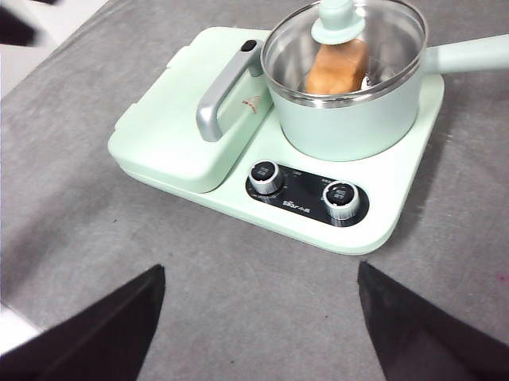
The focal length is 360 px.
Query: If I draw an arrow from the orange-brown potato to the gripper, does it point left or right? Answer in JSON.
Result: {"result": "left"}
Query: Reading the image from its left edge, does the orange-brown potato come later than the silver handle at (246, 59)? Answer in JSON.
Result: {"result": "yes"}
